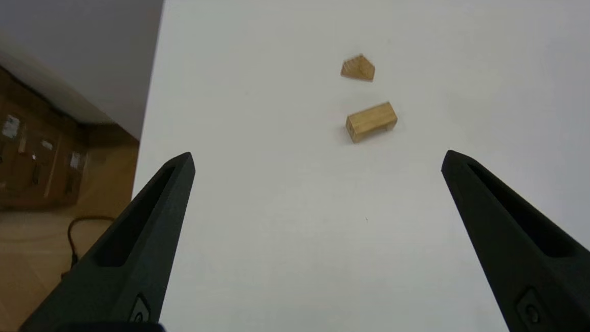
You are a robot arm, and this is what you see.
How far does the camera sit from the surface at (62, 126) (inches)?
Roughly 45.7 inches.
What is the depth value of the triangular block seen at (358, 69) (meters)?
The triangular block seen at (358, 69) sits about 0.476 meters away.
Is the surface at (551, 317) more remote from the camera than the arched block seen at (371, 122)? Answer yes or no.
no
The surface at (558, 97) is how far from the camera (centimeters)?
Around 46.0 centimeters.
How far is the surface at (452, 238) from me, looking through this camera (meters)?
Approximately 0.404 meters.
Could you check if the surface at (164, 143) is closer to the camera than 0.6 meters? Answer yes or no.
yes
